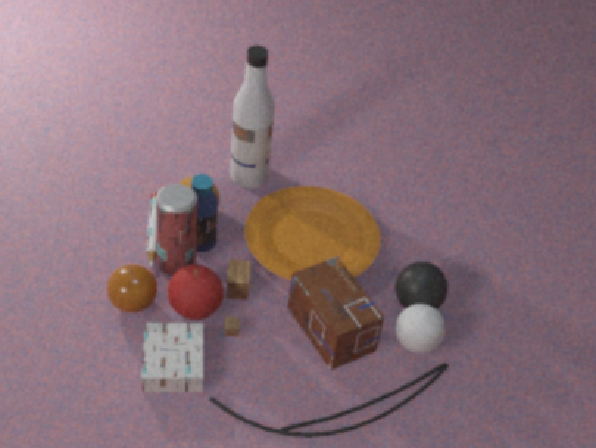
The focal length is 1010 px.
Measured in 3D, the distance from the box seen at column 172, row 357 to the spot at pixel column 252, row 68 is 0.42 m.
The Euclidean distance from the spot at pixel column 143, row 366 to the bottle seen at column 205, row 212 measures 0.24 m.
A straight line from the spot at pixel column 197, row 270 to the spot at pixel column 409, row 235 would be 0.35 m long.
